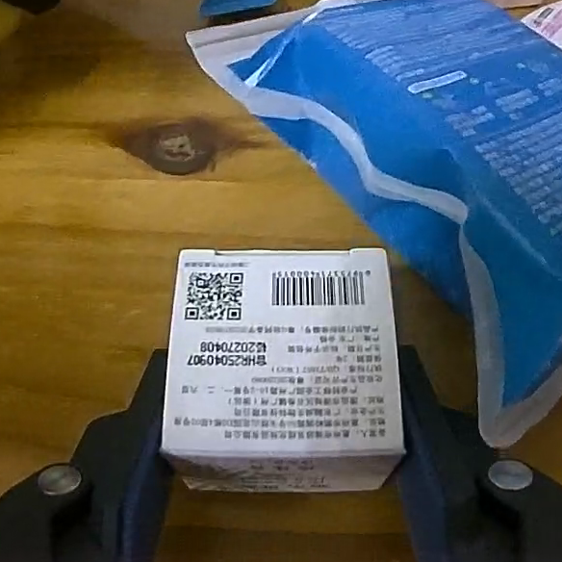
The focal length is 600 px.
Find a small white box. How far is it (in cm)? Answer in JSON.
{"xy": [283, 358], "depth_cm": 9.8}
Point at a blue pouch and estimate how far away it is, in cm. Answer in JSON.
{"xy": [481, 158], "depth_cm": 11.1}
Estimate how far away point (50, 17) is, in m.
0.22
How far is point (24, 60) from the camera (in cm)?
20.6
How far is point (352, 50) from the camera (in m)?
0.13
